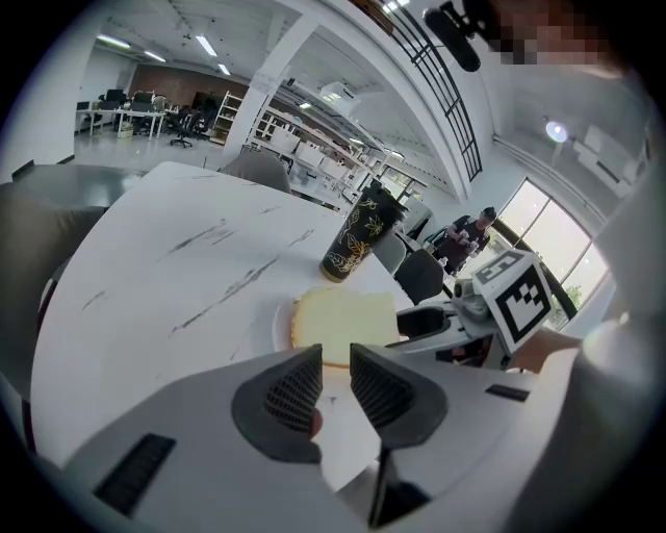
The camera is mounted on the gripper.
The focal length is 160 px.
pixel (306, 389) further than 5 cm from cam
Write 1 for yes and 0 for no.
1
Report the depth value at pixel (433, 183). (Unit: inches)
155.3 in
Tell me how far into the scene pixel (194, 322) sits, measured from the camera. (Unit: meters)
0.125 m
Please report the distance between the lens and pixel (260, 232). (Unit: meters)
0.292 m
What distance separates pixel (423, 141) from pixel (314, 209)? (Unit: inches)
150.5 in
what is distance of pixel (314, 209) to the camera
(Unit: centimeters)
55.3 cm
